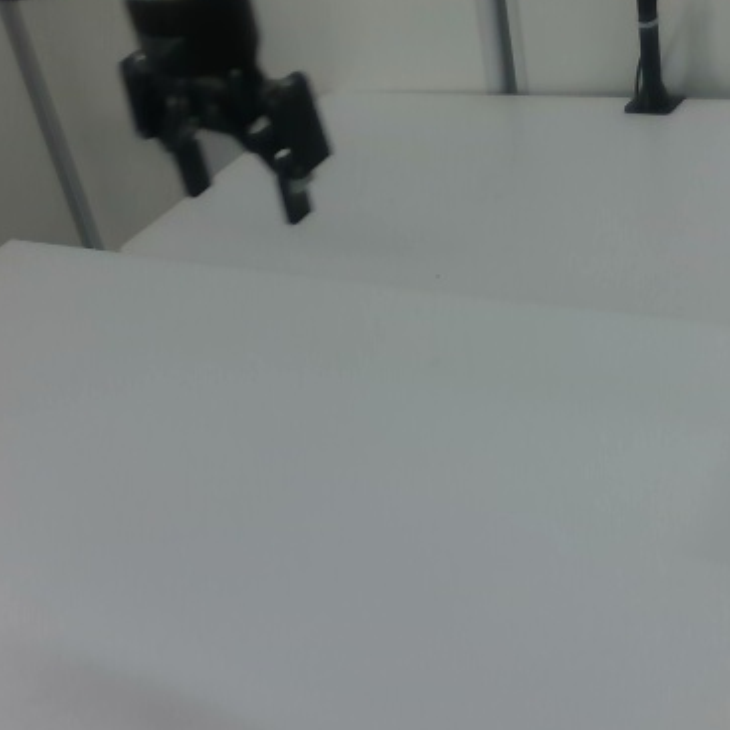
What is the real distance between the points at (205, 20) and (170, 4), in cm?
2.4
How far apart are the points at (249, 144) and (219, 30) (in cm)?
7.6
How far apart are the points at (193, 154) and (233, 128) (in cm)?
8.5
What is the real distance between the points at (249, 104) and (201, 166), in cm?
11.0
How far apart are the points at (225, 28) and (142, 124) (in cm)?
13.1
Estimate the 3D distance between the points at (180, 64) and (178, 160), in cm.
11.4
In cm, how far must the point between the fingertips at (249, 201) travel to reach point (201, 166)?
4.7
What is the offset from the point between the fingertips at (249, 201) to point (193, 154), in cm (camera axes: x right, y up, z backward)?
-3.9, 3.4, -0.5
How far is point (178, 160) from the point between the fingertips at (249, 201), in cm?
5.6
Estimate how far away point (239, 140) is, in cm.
76.5
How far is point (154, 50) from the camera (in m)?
0.722
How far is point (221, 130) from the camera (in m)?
0.778
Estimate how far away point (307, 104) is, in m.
0.745
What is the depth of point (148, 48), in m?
0.726
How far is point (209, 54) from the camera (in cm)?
72.0
